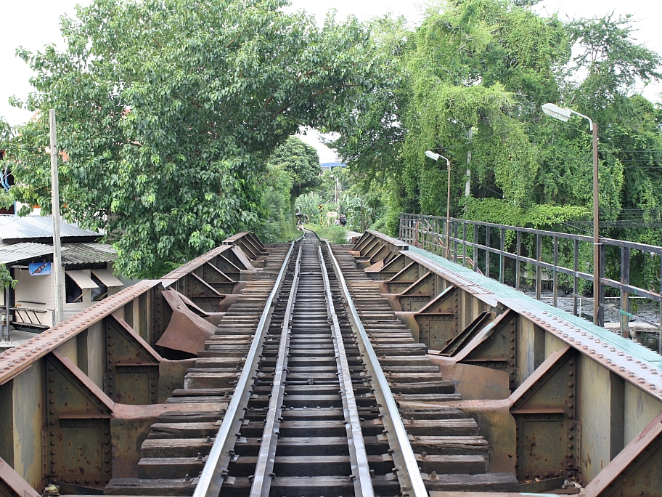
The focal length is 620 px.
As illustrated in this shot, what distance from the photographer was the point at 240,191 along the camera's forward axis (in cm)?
1895

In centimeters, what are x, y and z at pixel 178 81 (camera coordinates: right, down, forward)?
(-446, -488, 1795)

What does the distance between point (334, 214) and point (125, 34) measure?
188ft

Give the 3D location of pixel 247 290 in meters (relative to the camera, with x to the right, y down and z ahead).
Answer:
(-1.50, 0.75, 11.11)

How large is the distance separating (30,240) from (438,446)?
2237 cm

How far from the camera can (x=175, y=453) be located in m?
4.40

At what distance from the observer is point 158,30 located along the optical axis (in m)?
20.2

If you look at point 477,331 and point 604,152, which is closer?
point 477,331

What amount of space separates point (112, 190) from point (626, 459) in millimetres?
17432

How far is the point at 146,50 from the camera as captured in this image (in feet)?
62.7

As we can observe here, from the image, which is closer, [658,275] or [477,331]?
[477,331]

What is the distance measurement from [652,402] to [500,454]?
4.98 ft

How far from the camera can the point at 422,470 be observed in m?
4.18

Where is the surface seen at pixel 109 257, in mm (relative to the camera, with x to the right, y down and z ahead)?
(-8885, 363, 24590)

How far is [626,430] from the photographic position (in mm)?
4169

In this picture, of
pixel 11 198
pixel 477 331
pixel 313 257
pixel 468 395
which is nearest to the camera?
pixel 468 395

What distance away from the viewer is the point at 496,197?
32.1m

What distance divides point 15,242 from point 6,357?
20.9m

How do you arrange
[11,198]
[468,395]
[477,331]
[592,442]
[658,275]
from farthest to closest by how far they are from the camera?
1. [658,275]
2. [11,198]
3. [477,331]
4. [468,395]
5. [592,442]

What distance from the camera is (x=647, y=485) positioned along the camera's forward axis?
3542mm

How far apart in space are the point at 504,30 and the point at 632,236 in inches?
458

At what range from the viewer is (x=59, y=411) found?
15.3 ft
